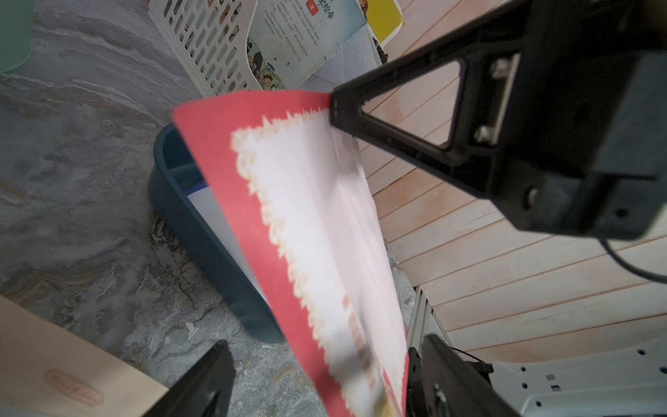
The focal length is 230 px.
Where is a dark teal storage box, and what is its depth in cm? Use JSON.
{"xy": [225, 277], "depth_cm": 21.2}
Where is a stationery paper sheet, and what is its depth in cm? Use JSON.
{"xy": [281, 168], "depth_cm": 6.5}
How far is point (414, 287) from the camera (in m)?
0.673
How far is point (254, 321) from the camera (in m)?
0.224
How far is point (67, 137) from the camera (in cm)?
20.1
